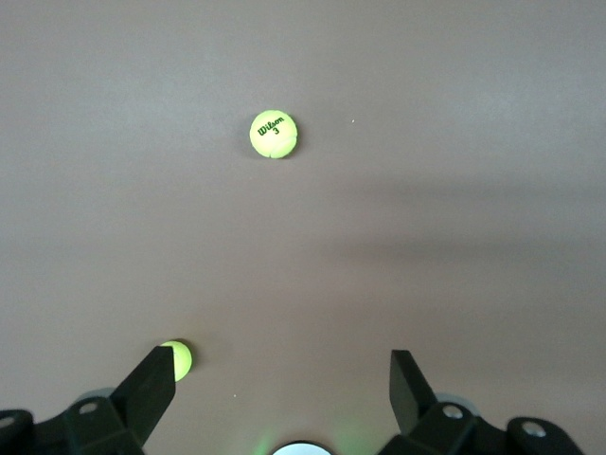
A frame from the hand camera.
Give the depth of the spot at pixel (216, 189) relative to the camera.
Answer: about 0.593 m
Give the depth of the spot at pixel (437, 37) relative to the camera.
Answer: about 0.540 m
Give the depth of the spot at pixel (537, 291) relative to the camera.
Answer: about 0.631 m
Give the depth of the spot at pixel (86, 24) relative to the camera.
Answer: about 0.538 m
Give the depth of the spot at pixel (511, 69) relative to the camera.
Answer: about 0.550 m
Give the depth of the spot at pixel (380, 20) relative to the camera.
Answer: about 0.535 m
